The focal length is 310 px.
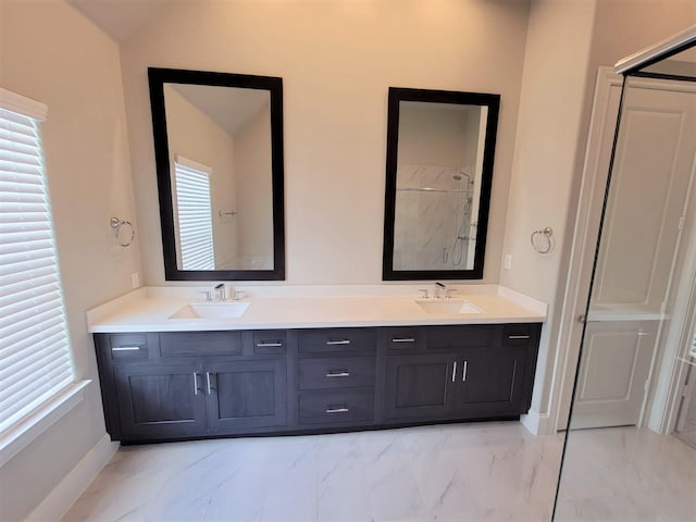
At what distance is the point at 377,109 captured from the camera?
2.34 m

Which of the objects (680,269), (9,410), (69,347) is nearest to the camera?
(9,410)

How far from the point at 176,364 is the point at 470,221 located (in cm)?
238

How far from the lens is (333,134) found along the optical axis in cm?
234

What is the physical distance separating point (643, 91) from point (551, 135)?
47 cm

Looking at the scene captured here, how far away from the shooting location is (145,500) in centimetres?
169

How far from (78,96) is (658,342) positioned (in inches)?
155

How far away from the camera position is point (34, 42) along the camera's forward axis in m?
1.43

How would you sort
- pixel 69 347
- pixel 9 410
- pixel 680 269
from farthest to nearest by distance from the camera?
pixel 680 269
pixel 69 347
pixel 9 410

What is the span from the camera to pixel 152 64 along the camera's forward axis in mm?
2104

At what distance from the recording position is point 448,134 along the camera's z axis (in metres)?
2.44

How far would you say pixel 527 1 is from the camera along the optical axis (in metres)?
2.29

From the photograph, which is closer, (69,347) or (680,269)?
(69,347)

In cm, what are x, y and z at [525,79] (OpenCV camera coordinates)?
(136, -138, 237)

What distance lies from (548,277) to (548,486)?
4.13 ft

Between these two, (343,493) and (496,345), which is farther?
(496,345)

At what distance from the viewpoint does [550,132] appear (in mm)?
2111

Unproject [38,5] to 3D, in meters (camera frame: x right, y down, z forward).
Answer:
(-1.44, -1.18, 1.44)

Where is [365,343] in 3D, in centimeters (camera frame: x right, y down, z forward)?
(12, 55, 209)

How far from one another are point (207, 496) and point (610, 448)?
8.42 feet

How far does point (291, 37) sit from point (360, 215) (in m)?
1.34

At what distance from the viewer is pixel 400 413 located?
220 centimetres
